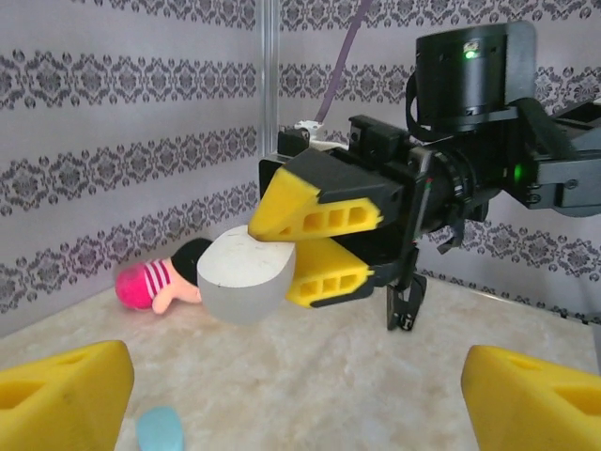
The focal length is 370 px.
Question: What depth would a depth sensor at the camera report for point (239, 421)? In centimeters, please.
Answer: 39.9

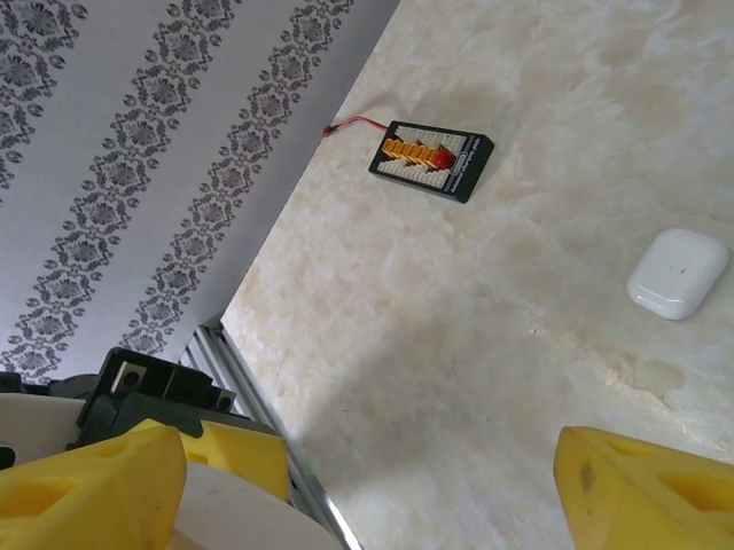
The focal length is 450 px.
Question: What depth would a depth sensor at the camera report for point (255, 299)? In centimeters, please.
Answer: 65.9

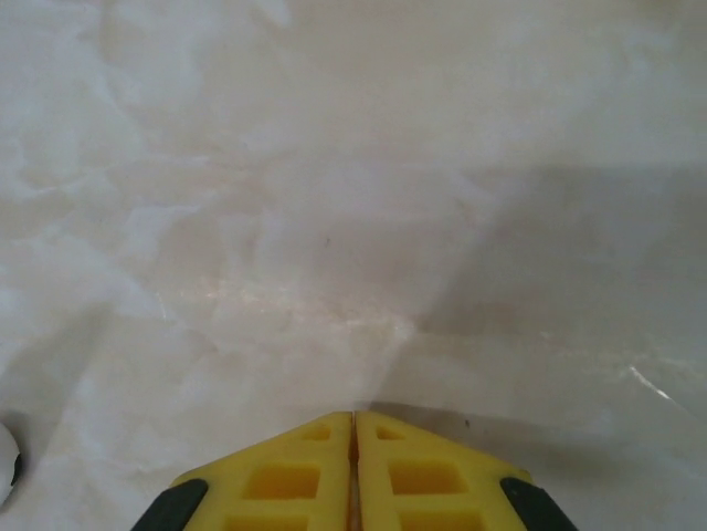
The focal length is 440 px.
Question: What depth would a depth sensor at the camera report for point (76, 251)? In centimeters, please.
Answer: 11.6

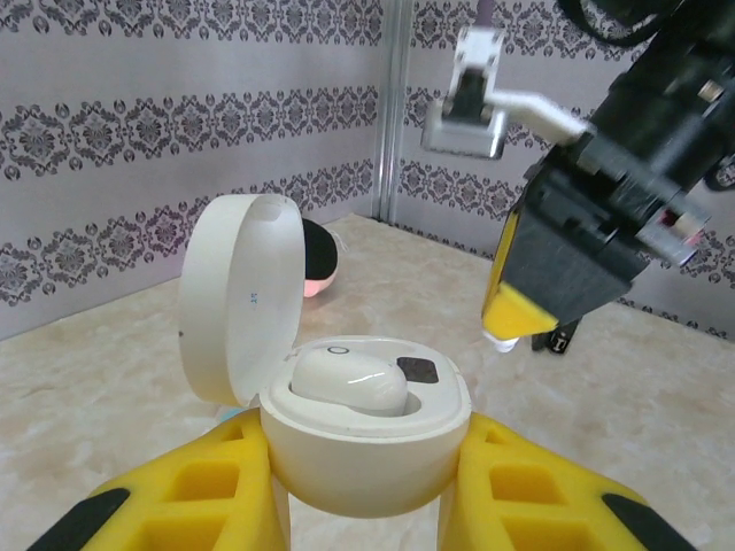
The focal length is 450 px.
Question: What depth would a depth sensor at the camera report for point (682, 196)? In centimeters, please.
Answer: 17.5

